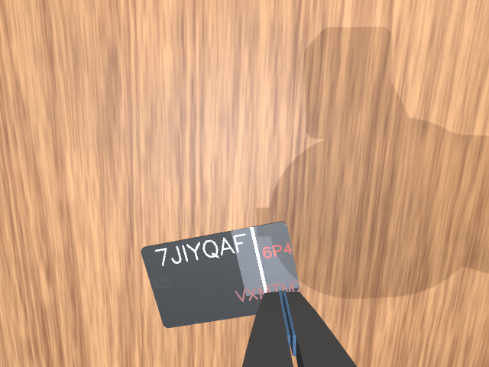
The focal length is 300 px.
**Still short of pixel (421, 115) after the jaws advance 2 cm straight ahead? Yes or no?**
Yes.

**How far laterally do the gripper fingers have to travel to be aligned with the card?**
For the card: 2.8 cm to the left.

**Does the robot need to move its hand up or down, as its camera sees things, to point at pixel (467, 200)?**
The gripper should go up.

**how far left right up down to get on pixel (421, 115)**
The offset is 7.4 cm to the right and 6.7 cm up.

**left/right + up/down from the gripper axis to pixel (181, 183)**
The move is 4.9 cm to the left and 3.1 cm up.

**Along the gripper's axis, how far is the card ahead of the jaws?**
Something like 6.5 cm.

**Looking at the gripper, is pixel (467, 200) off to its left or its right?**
My answer: right.

